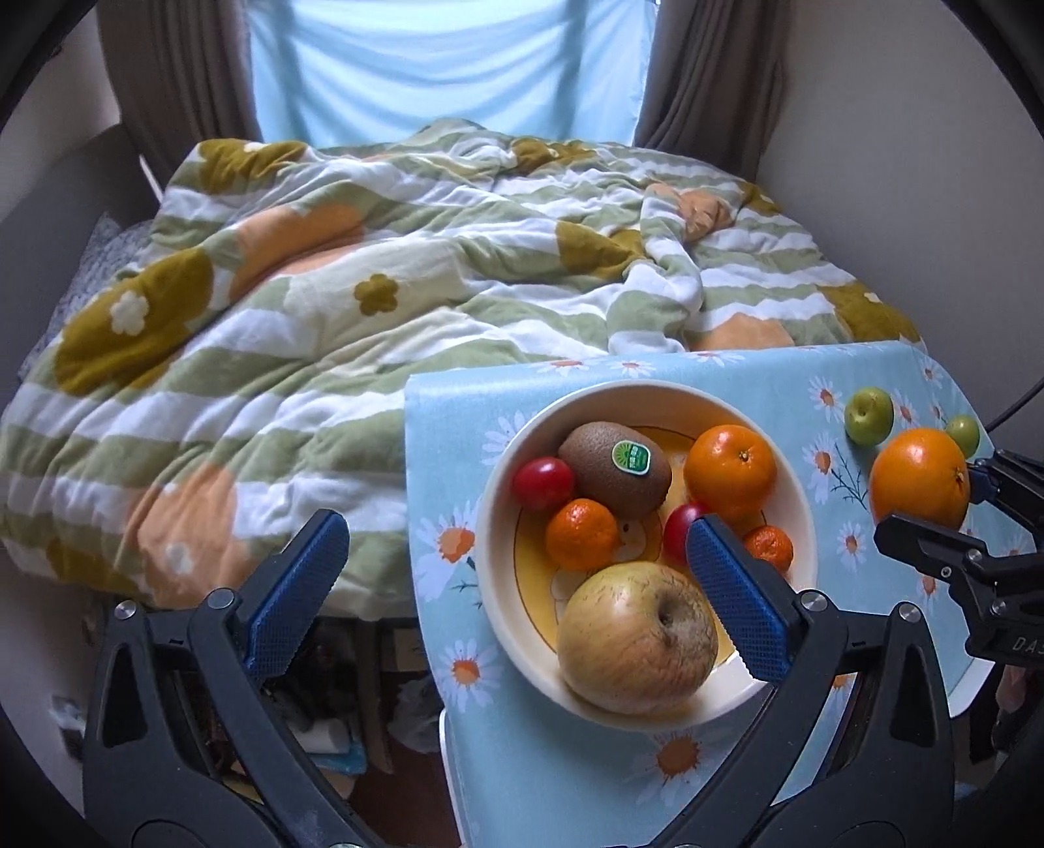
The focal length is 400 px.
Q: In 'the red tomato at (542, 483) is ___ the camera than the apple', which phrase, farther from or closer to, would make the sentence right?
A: farther from
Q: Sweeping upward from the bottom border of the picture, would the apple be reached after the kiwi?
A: no
